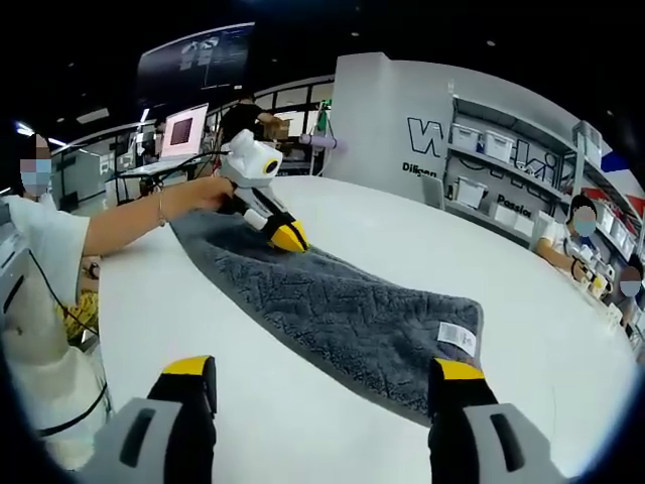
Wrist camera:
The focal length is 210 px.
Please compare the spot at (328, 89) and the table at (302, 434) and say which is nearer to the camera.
The table at (302, 434) is nearer the lens.

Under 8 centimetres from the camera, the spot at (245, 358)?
No.

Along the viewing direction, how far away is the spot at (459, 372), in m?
Its depth is about 0.076 metres.

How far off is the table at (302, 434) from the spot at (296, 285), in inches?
About 5.7 inches, straight-line.

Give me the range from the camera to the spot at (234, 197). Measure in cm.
That's 28.0 centimetres.

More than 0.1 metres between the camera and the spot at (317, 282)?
Yes.

